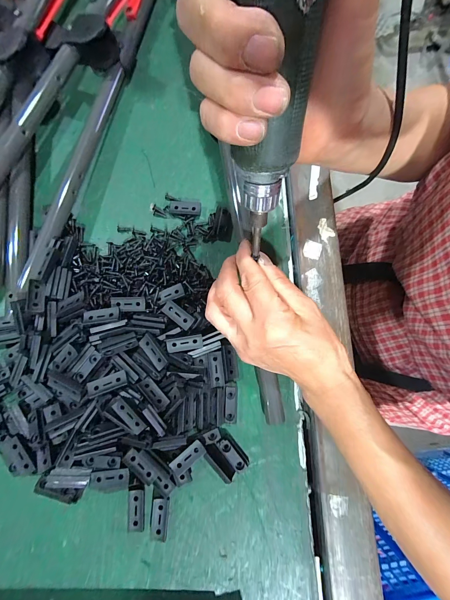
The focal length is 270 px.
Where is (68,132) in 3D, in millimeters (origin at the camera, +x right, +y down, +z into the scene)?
(-196, -210, 335)

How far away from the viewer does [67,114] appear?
341 millimetres

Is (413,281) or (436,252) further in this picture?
(413,281)

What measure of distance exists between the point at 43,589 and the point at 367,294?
47.0 centimetres

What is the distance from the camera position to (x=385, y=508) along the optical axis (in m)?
0.216

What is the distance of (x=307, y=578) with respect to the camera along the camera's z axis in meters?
0.243

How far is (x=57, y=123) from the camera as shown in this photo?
340mm

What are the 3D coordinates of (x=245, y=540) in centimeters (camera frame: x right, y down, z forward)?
(2.0, 22.5, 25.1)

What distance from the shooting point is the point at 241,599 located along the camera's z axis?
9.52 inches

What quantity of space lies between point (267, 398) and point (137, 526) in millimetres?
166

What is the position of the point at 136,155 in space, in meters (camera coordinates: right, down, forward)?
(-0.108, -0.176, 0.327)

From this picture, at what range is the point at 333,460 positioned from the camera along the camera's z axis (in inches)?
9.98

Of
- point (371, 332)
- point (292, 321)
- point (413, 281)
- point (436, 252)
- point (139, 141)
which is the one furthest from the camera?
point (371, 332)

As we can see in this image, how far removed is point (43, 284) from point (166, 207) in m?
0.150

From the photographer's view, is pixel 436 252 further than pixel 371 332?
No

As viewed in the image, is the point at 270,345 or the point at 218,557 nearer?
the point at 270,345

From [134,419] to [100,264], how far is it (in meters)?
0.162

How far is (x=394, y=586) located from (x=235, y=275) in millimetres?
631

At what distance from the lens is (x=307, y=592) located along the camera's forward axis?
243 millimetres

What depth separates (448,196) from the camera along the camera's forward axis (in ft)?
0.736

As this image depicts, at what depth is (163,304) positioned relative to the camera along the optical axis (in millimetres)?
270

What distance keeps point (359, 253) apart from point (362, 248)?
0.010 meters

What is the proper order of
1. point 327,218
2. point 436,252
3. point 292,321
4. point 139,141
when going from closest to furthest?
point 292,321 < point 436,252 < point 327,218 < point 139,141
